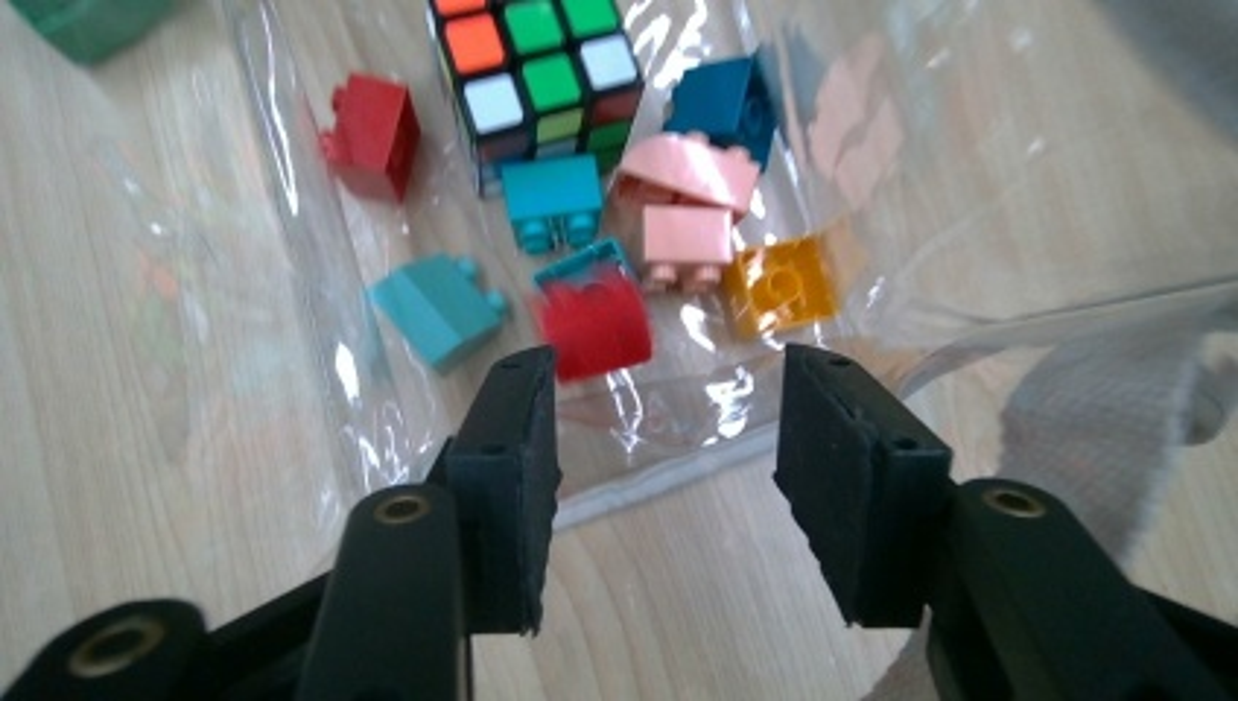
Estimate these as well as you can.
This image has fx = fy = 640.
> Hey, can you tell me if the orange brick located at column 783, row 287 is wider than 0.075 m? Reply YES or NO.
NO
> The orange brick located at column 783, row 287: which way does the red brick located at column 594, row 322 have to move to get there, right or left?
right
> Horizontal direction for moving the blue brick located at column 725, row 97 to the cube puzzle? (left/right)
left
